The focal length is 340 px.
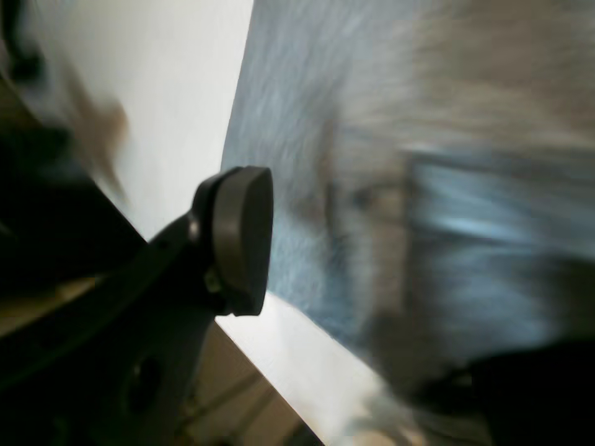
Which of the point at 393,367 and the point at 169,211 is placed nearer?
the point at 393,367

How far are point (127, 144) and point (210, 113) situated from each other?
0.147 m

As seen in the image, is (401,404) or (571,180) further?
(401,404)

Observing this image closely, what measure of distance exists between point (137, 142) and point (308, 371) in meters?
0.271

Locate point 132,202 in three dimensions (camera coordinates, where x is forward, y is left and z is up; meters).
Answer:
(0.378, 0.172, 0.021)

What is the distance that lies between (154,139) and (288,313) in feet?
0.686

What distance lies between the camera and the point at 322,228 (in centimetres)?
20.1

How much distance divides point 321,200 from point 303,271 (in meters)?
0.049

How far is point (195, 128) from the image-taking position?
28.1 centimetres

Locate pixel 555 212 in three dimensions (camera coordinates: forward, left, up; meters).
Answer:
(0.120, -0.098, 0.004)

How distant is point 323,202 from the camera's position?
198 millimetres

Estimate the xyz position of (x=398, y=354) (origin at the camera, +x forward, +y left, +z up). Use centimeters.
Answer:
(17.8, -5.5, -7.1)

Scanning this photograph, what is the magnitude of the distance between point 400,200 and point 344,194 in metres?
0.033

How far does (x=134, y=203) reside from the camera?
374 millimetres

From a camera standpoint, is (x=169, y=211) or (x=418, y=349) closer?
(x=418, y=349)

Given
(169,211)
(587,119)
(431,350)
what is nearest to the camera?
(587,119)

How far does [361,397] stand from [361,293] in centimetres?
6.7

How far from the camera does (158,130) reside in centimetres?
32.0

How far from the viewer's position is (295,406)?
0.246 metres

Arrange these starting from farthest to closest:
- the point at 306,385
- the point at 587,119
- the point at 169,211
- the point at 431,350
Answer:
the point at 169,211 > the point at 306,385 > the point at 431,350 > the point at 587,119

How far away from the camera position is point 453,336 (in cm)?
15.4

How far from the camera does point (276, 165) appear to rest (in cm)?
21.9

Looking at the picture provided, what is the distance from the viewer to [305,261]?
215 millimetres
